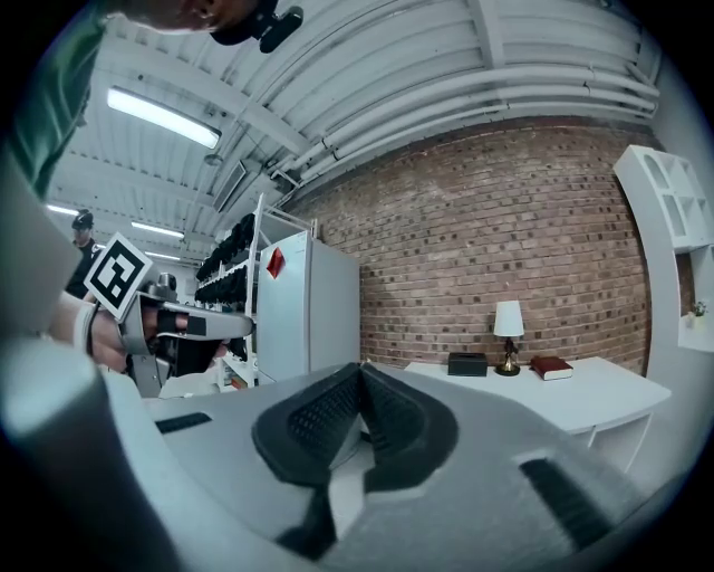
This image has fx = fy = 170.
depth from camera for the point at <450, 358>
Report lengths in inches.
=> 31.4
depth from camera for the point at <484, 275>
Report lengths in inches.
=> 34.3
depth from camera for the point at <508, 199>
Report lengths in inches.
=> 31.6
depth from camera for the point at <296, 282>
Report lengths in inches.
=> 32.3
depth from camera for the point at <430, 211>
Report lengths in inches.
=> 42.8
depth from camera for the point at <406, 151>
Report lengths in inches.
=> 48.5
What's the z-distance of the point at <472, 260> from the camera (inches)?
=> 36.1
